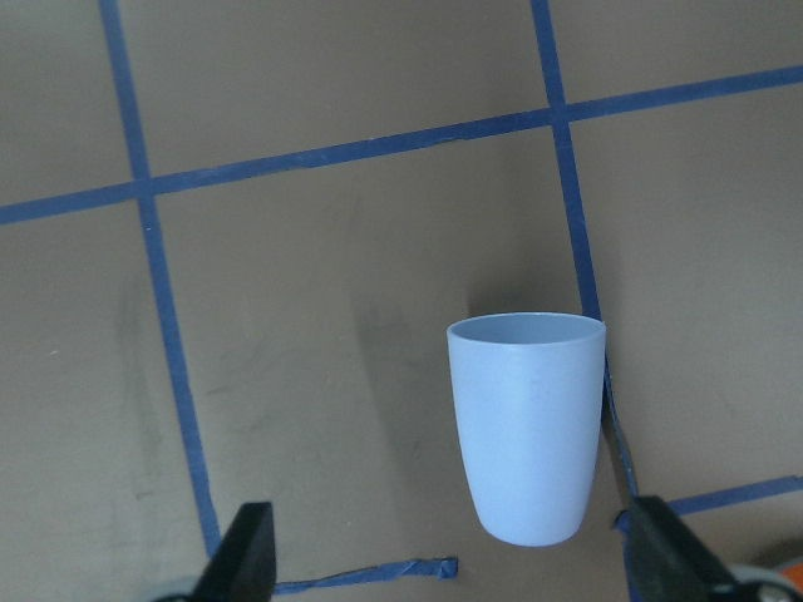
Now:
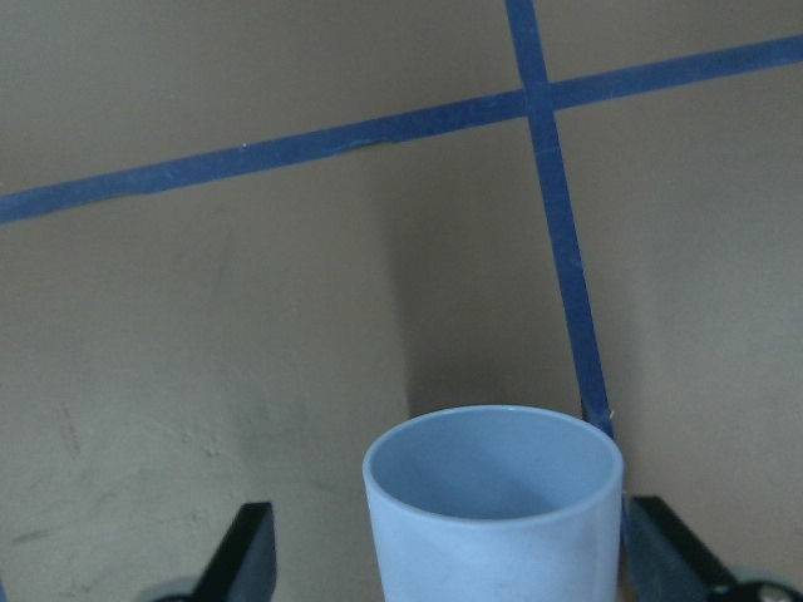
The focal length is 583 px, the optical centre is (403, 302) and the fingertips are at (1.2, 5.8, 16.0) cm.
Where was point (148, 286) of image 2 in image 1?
[306, 229]
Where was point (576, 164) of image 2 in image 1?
[582, 157]
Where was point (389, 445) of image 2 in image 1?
[460, 330]
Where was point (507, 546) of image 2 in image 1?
[536, 358]
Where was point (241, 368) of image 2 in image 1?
[362, 285]
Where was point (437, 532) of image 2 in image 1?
[495, 353]
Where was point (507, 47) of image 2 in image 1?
[539, 80]
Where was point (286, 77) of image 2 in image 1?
[400, 95]
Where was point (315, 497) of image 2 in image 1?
[406, 369]
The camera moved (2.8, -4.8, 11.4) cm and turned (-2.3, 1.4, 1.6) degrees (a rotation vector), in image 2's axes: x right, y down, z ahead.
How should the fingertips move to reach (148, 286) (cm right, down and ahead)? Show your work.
Same point in image 1: (306, 229)
Lens distortion: small
Corrected for the turn = (306, 229) rotated by (2.3, -1.4, -1.6) degrees = (288, 208)
Disparity in x = 288 − 148 = 140 px
Pixels from centre = 288 − 403 = -115 px
Depth = (focal length × move right − pixels from centre × move ahead) / disparity = (583 × 2.8 − (-115) × 11.4) / 140 = (1632.4 − (-1311)) / 140 = 2943.4 / 140 = 21.0 cm
Right of the camera = (x − centre x) × depth / focal length = (148 − 403) × 21.0 / 583 = -9.2 cm
Down from the camera = (y − centre y) × depth / focal length = (286 − 302) × 21.0 / 583 = -0.6 cm
From the fingertips = (right, down, depth) − fingertips = (-9.2, -0.6, 21.0) − (1.2, 5.8, 16.0) = (-10.4, -6.4, 5.0) cm
Between the fingers? no
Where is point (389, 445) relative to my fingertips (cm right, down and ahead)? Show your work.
Same point in image 1: (460, 330)
Lens distortion: small
Corrected for the turn = (460, 330) rotated by (2.3, -1.4, -1.6) degrees = (446, 305)
Disparity in y = 305 − 445 = -140 px
Pixels from centre = 305 − 302 = 3 px
Depth = (focal length × move down − pixels from centre × move ahead) / disparity = (583 × (-4.8) − 3 × 11.4) / (-140) = (-2798.4 − 34.2) / (-140) = -2832.6 / (-140) = 20.2 cm
Right of the camera = (x − centre x) × depth / focal length = (389 − 403) × 20.2 / 583 = -0.5 cm
Down from the camera = (y − centre y) × depth / focal length = (445 − 302) × 20.2 / 583 = 5.0 cm
From the fingertips = (right, down, depth) − fingertips = (-0.5, 5.0, 20.2) − (1.2, 5.8, 16.0) = (-1.7, -0.8, 4.2) cm
Between the fingers? no
